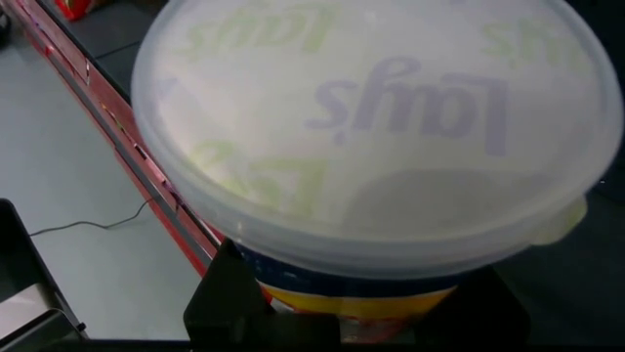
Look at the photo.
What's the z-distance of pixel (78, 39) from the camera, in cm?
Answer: 55.5 centimeters
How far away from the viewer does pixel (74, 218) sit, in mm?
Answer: 1335 millimeters
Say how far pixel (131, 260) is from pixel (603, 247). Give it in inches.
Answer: 53.5 inches
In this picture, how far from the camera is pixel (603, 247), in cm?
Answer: 28.9 centimeters
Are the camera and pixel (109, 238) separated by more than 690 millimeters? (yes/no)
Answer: yes
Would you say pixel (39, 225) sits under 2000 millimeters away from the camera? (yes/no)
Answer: yes
